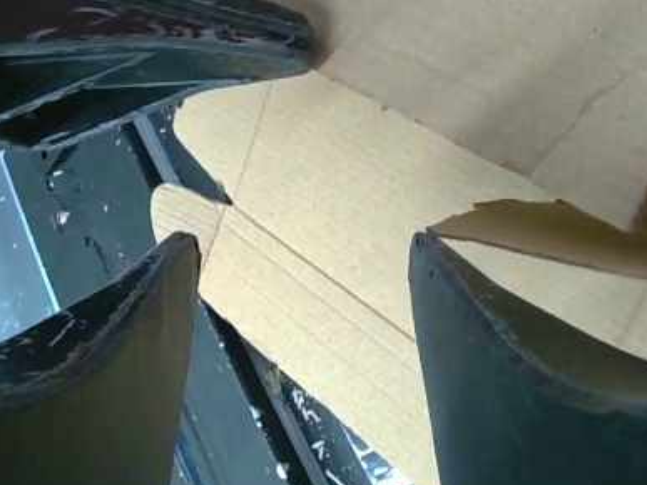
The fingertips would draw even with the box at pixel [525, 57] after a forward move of 16 mm.
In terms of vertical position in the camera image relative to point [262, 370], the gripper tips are further up.
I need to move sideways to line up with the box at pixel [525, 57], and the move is 43 mm right.
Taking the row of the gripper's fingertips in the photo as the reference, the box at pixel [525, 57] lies above it.
